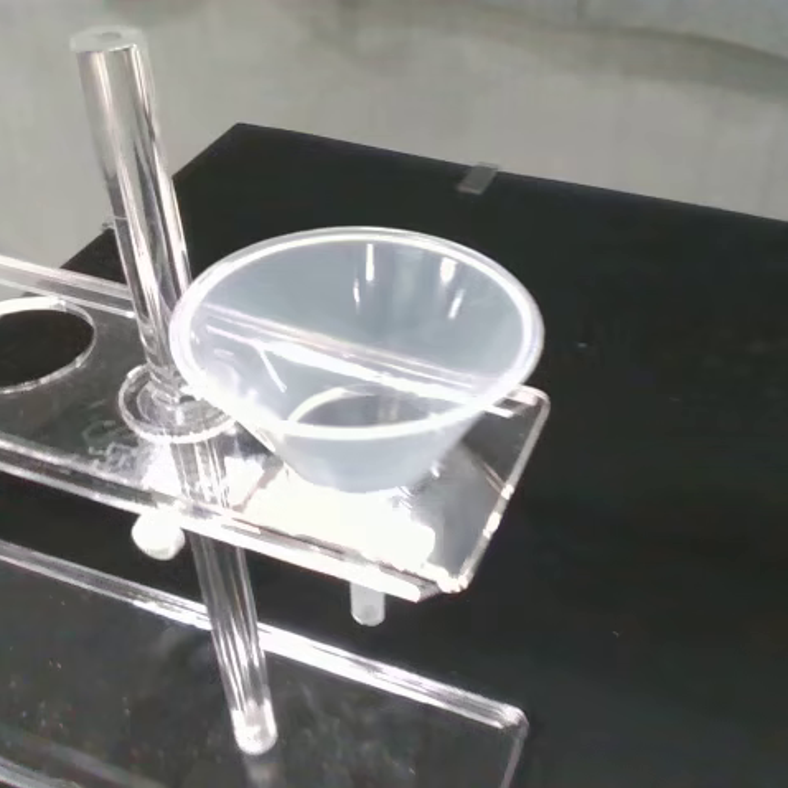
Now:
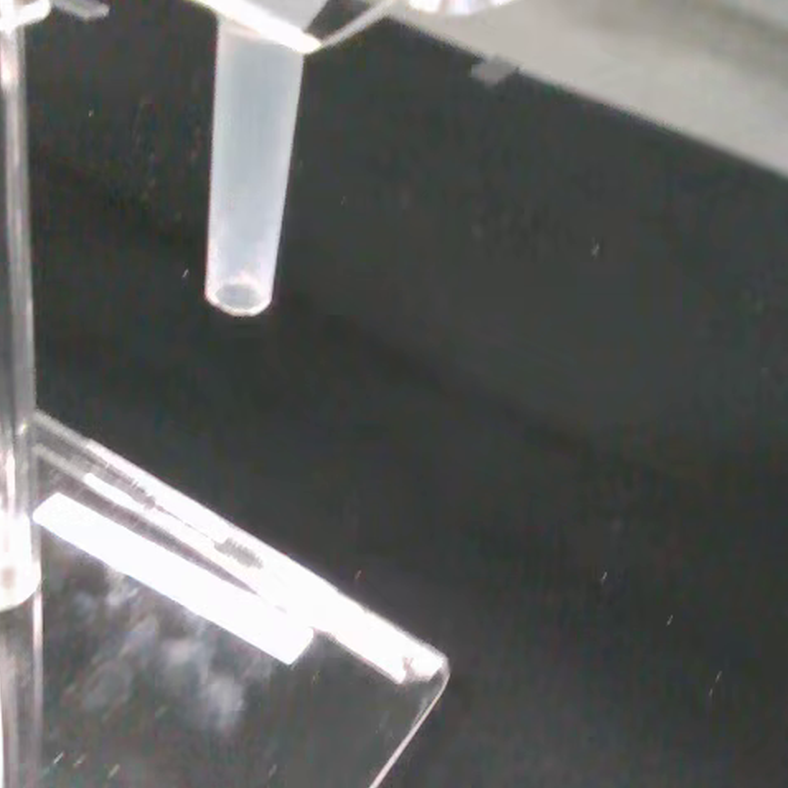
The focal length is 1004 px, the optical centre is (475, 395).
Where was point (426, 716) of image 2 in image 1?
[521, 753]
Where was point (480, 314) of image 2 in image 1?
hidden
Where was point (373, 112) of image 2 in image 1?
hidden
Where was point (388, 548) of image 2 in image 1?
[476, 643]
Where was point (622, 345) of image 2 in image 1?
[613, 425]
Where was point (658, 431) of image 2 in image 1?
[647, 494]
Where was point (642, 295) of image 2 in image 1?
[623, 372]
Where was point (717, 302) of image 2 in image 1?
[683, 359]
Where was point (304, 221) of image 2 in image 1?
hidden
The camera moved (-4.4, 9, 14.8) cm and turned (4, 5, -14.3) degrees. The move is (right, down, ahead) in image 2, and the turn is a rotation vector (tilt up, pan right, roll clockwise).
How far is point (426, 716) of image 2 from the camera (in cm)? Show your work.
Match in image 1: (521, 753)
Lens distortion: small
Without the rotation = (521, 753) rotated by (-4, -5, 14.3) degrees = (333, 824)
Parallax in y = 824 - 716 = 108 px
Pixels from centre = 824 - 395 = 429 px
Depth = (focal length × move down - pixels from centre × move ahead) / parallax = (1004 × 9 - 429 × 14.8) / 108 = (9036 - 6349.2) / 108 = 2686.8 / 108 = 24.9 cm
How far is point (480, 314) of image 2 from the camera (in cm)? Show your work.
Match in image 1: hidden, so can't triangulate
Depth ≈ 40.8 cm
